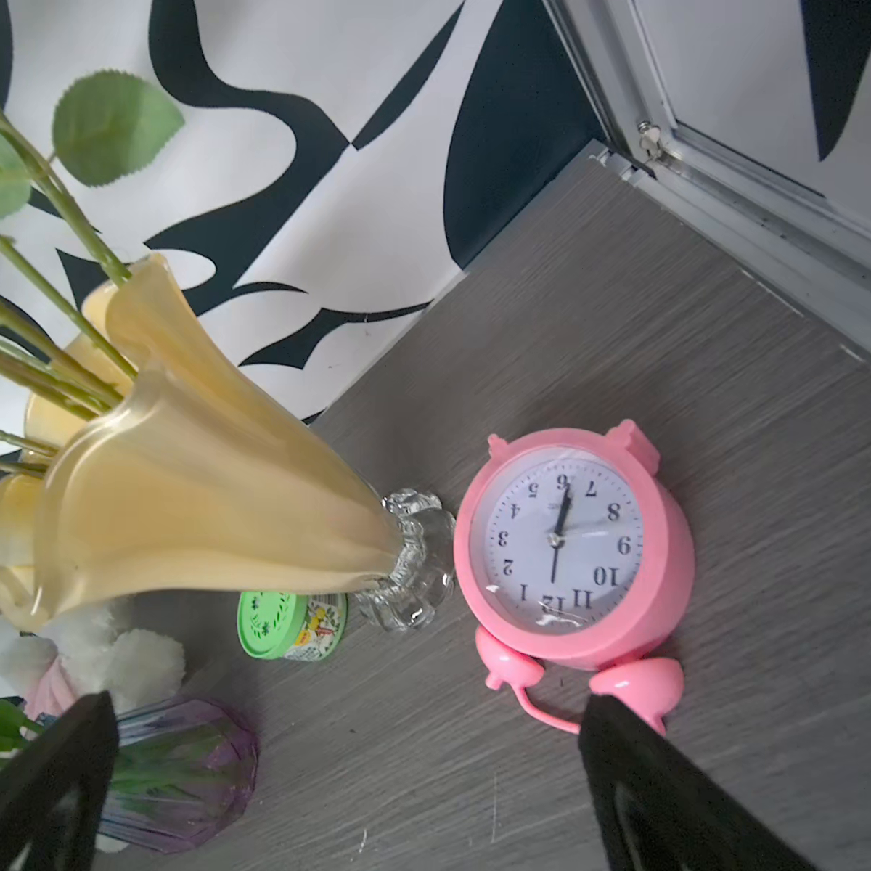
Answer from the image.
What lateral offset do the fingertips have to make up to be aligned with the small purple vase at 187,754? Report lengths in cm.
left: 12.5 cm

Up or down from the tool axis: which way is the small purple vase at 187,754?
down

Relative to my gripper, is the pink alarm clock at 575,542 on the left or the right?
right

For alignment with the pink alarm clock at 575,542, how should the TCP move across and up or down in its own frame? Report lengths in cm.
right: 10.0 cm and down: 6.0 cm

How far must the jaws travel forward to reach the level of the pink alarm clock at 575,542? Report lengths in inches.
5.1 in

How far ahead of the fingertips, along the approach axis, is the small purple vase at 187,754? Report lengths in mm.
145 mm

